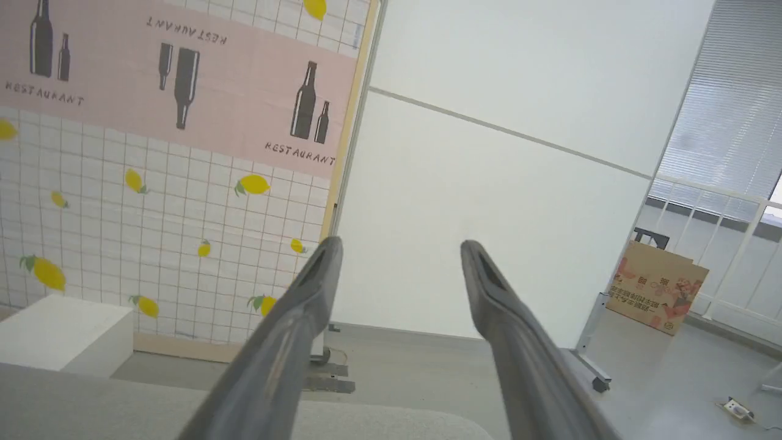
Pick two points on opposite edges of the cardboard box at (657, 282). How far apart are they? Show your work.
Real size ~ 48.3 cm
Edge pixels: (641, 323), (670, 253)
Size in the image = sqrt((670 - 641)**2 + (323 - 253)**2) = 76 px
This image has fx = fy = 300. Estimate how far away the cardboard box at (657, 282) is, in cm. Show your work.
Depth = focal length * real size / size in the image = 300 * 48.3 / 76 = 190.7 cm
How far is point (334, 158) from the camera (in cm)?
79.5
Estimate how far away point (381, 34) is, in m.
0.868
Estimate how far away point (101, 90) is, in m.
0.669
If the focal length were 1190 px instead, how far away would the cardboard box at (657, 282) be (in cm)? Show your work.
Depth = focal length * real size / size in the image = 1190 * 48.3 / 76 = 756.3 cm
